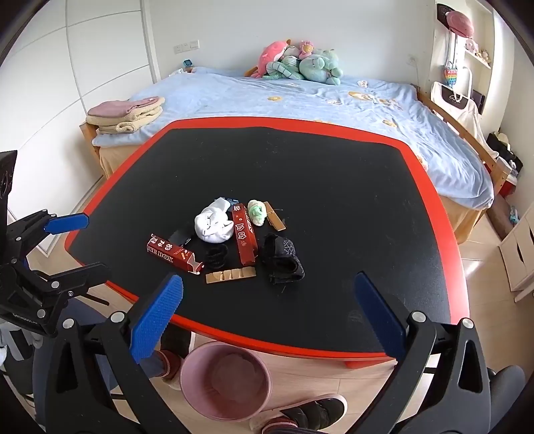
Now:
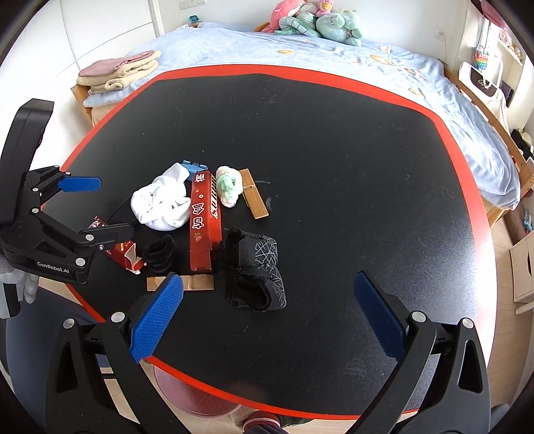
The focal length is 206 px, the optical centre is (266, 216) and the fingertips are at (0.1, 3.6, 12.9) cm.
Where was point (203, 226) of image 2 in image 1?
[246, 237]
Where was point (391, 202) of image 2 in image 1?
[368, 216]
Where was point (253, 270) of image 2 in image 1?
[284, 255]
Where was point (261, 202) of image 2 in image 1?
[280, 221]
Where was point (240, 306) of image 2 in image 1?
[275, 282]
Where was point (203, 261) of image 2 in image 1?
[249, 257]
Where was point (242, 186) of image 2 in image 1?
[266, 212]
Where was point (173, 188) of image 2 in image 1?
[221, 214]
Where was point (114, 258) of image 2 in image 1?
[176, 265]
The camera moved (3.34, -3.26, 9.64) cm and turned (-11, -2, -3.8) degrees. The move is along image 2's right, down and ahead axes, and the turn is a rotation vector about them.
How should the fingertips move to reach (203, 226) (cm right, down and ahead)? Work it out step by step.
Match in image 1: (246, 237)
Lens distortion: small
With the camera's turn undone = (246, 237) rotated by (11, 2, 3.8) degrees = (253, 196)
Parallax in x = 253 - 203 = 50 px
Pixels from centre = 253 - 266 = -13 px
Depth = (focal length * move right - pixels from centre * move ahead) / parallax = (206 * 3.34 - (-13) * 9.64) / 50 = (688.04 - (-125.32)) / 50 = 813.36 / 50 = 16.3 cm
Right of the camera ~ -5.2 cm
Down from the camera ~ 0.8 cm
Offset = (right, down, depth) - fingertips = (-5.2, 0.8, 16.3) - (0.1, 3.6, 12.9) = (-5.3, -2.8, 3.4) cm
Would closing now pinch that exact spot? no
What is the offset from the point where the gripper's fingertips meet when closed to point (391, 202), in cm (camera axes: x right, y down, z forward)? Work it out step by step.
Match in image 1: (368, 216)
Lens distortion: too large to triangulate
Estimated depth ~ 18.0 cm
Right of the camera ~ 12.6 cm
Down from the camera ~ -1.4 cm
Offset = (right, down, depth) - fingertips = (12.6, -1.4, 18.0) - (0.1, 3.6, 12.9) = (12.5, -5.0, 5.1) cm
Would closing now pinch that exact spot? no
